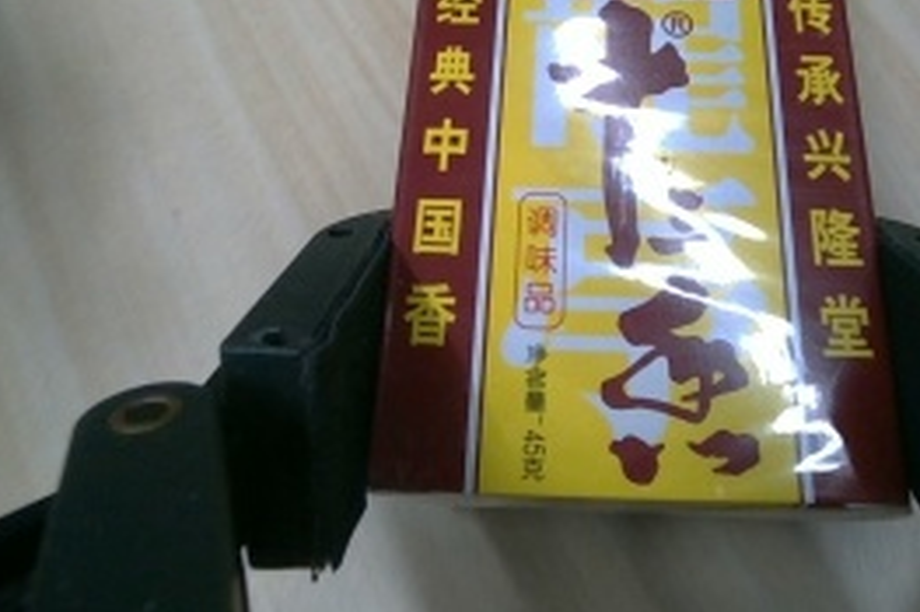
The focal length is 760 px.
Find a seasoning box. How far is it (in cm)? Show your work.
Pixel: (638, 347)
Edges: (404, 146), (862, 146)
Size in pixels = 862 − 404 = 458 px
True size ≈ 5.0 cm
Distance = focal length × true size / size in pixels = 760 × 5.0 / 458 = 8.3 cm
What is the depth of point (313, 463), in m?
0.06
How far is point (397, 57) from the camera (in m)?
0.13
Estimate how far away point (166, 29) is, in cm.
13.4
